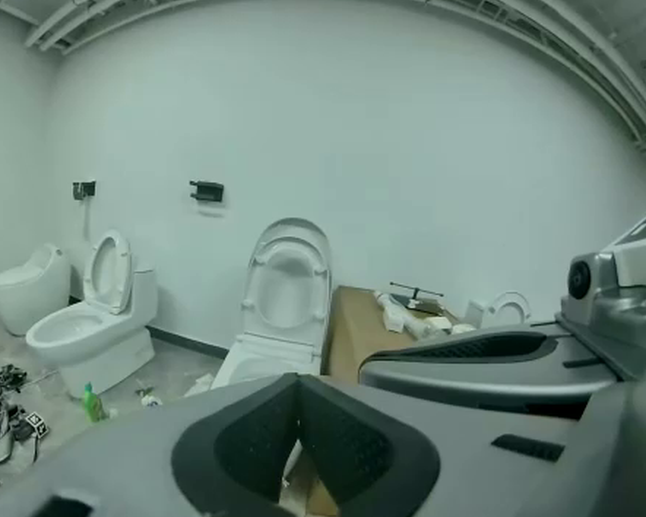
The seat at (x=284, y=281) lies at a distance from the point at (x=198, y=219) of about 27.7 inches.
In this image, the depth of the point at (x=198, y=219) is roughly 46.6 inches.
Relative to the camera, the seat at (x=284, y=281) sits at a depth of 37.4 inches.
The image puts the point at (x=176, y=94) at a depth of 41.1 inches.
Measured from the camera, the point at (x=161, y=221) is 46.8 inches away.
